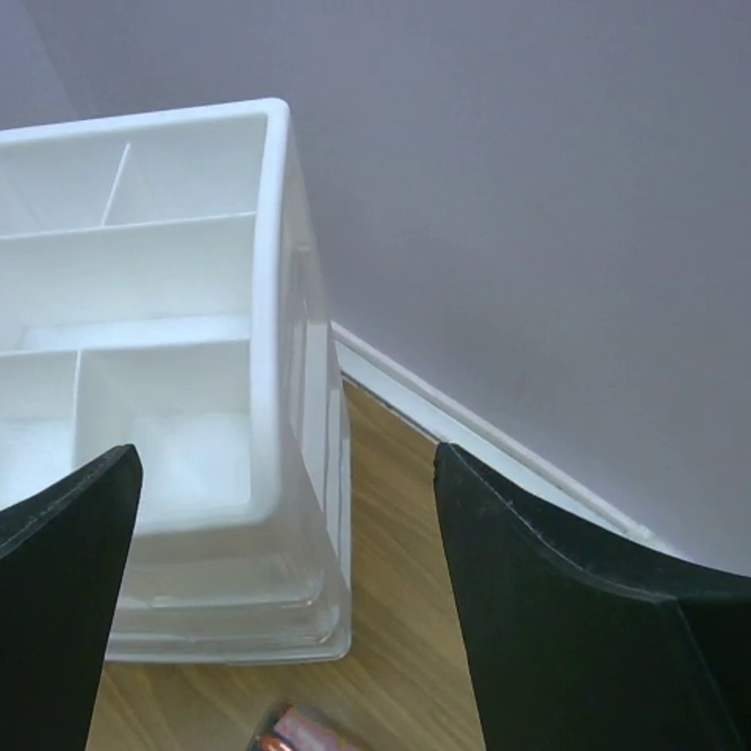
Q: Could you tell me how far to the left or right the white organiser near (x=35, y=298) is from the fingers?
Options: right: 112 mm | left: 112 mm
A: left: 112 mm
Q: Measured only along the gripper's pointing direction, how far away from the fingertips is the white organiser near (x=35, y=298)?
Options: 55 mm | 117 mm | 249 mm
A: 117 mm
